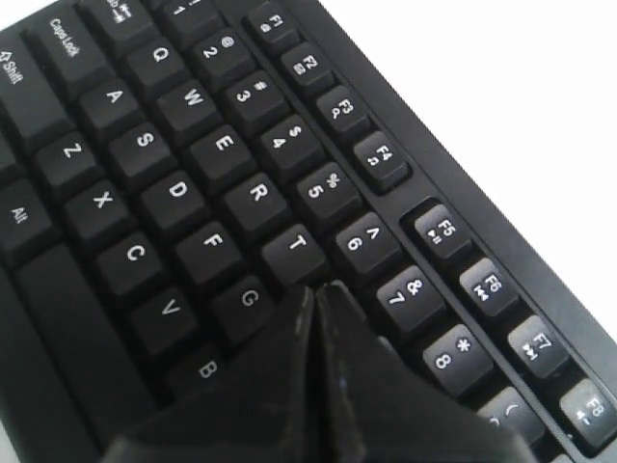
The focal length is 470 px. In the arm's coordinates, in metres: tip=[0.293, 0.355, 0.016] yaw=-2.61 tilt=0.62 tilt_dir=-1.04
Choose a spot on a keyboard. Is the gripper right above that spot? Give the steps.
Keyboard: at (208, 154)
Going straight down, the gripper lands at: (313, 344)
Offset right in the image ≈ -0.032 m
Offset up in the image ≈ 0.055 m
Image right, in the arm's axes = (cos(yaw), sin(yaw)) = (cos(-2.61), sin(-2.61)) = (-0.862, -0.507)
Image up, in the arm's axes = (-sin(yaw), cos(yaw)) = (0.507, -0.862)
Move = offset right × image right + offset up × image up = -0.032 × (-0.862, -0.507) + 0.055 × (0.507, -0.862) = (0.055, -0.031) m
New position = tip + move = (0.293, 0.355) + (0.055, -0.031) = (0.348, 0.324) m
Length of the move = √(0.055² + (-0.031)²) = 0.063 m
Lined up (within 0.02 m)? 0.063 ≥ 0.02, so no
